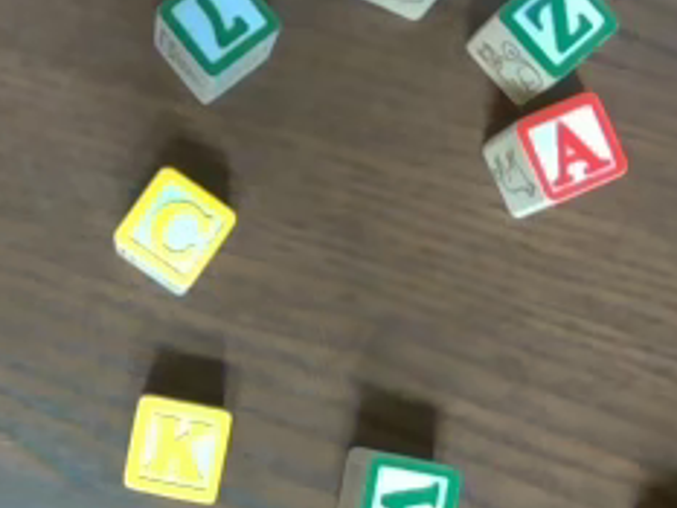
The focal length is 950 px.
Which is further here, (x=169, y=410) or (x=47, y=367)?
(x=47, y=367)

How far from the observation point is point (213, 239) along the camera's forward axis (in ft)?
1.000

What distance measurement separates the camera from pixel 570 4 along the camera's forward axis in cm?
34.0

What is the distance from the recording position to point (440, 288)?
13.78 inches

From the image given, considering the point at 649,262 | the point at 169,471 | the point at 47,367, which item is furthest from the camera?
the point at 649,262

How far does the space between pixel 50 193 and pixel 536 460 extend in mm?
196

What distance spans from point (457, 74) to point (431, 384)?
4.38 inches

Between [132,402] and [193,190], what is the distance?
7.8 cm

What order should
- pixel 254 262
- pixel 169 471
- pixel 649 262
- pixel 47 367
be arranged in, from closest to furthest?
pixel 169 471
pixel 47 367
pixel 254 262
pixel 649 262

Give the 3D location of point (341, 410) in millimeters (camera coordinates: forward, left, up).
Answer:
(337, 0, -55)

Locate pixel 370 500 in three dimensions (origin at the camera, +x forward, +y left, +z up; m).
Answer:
(0.305, -0.010, -0.079)

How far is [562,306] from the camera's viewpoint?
35.9cm

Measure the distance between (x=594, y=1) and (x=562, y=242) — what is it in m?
0.081

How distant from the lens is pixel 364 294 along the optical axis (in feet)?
1.128

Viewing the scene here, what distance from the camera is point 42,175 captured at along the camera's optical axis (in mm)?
325

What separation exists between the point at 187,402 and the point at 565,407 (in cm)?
13.9

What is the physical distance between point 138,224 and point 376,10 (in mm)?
122

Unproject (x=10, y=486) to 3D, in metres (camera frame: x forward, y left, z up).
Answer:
(0.308, 0.113, -0.080)

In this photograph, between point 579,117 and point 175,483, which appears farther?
point 579,117

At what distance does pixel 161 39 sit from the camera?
12.90 inches

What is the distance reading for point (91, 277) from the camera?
1.063ft

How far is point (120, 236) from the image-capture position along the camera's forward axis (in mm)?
300

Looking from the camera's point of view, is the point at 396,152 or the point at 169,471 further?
the point at 396,152
